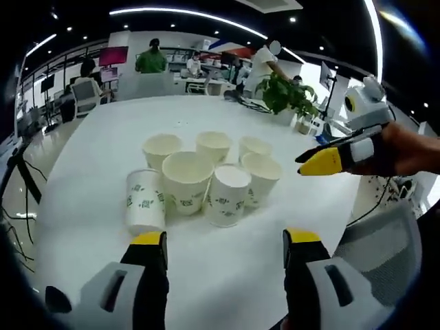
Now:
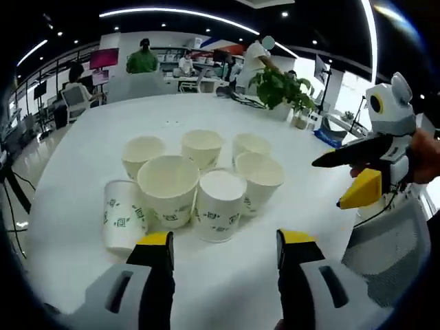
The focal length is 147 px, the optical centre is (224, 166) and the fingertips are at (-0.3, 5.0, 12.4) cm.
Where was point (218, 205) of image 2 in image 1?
[227, 192]
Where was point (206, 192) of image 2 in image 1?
[219, 180]
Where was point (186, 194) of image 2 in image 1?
[202, 183]
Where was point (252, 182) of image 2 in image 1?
[256, 176]
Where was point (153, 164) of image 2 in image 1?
[174, 157]
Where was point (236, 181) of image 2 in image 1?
[242, 175]
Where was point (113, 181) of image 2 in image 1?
[136, 171]
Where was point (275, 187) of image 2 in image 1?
[275, 181]
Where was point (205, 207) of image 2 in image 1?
[217, 194]
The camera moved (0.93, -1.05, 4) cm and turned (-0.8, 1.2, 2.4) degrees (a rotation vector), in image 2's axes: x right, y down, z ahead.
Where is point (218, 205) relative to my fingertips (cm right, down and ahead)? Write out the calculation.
Match in image 1: (227, 192)
Lens distortion: too large to triangulate
Depth ≈ 14.8 cm
Right of the camera = (x − centre x) × depth ÷ focal length = (218 − 224) × 14.8 ÷ 147 = -0.6 cm
Down from the camera = (y − centre y) × depth ÷ focal length = (205 − 166) × 14.8 ÷ 147 = 3.9 cm
Offset = (right, down, depth) − fingertips = (-0.6, 3.9, 14.8) − (-0.3, 5.0, 12.4) = (-0.3, -1.1, 2.4) cm
Would the fingertips close on that exact spot? no
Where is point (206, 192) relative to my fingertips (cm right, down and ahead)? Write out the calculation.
Match in image 1: (219, 180)
Lens distortion: small
With the camera's turn undone = (219, 180) rotated by (0.8, -1.2, -2.4) degrees = (216, 178)
Disparity in y = 178 − 192 = -14 px
Pixels from centre = 178 − 166 = 12 px
Depth = (focal length × move down − pixels from centre × move ahead) ÷ disparity = (147 × (-1.05) − 12 × 4) ÷ (-14) = (-154.35 − 48) ÷ (-14) = -202.35 ÷ (-14) = 14.5 cm
Right of the camera = (x − centre x) × depth ÷ focal length = (206 − 224) × 14.5 ÷ 147 = -1.8 cm
Down from the camera = (y − centre y) × depth ÷ focal length = (192 − 166) × 14.5 ÷ 147 = 2.6 cm
Offset = (right, down, depth) − fingertips = (-1.8, 2.6, 14.5) − (-0.3, 5.0, 12.4) = (-1.5, -2.4, 2.1) cm
Would the fingertips close on that exact spot? no
